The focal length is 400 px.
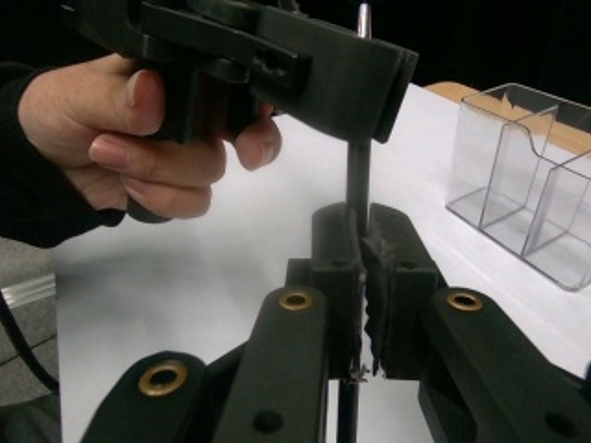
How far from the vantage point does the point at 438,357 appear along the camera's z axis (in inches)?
2.72

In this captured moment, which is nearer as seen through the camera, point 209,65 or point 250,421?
point 250,421

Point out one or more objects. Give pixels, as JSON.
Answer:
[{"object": "clear organizer", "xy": [564, 185]}]

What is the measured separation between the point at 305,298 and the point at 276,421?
0.027m

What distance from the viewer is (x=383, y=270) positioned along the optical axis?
3.07 inches

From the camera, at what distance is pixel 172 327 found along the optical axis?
285mm

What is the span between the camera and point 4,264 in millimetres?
1463

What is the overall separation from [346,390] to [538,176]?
23.4 centimetres

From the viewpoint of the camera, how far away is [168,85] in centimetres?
14.1

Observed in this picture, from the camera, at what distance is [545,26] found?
1.167m

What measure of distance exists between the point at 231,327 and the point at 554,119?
280mm

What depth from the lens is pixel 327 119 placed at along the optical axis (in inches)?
3.79

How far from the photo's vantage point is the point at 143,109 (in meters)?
0.140

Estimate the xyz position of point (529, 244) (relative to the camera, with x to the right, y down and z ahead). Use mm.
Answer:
(172, 17, 285)

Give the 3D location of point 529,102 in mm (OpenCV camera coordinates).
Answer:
(182, -93, 301)

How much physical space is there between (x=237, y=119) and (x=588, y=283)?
26.3cm

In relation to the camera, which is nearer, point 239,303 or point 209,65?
point 209,65

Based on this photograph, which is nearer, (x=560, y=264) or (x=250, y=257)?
(x=560, y=264)
